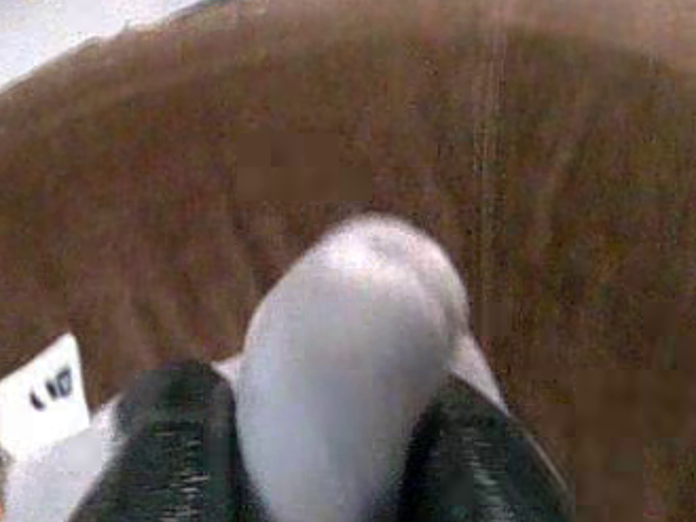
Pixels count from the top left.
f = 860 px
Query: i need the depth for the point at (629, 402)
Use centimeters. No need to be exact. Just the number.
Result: 40
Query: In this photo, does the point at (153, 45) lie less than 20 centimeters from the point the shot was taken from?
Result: no
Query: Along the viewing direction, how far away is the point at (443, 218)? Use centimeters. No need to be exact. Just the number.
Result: 45
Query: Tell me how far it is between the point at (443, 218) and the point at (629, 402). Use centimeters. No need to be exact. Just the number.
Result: 13
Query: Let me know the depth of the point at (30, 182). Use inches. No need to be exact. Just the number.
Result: 19
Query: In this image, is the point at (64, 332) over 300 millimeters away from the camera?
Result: yes
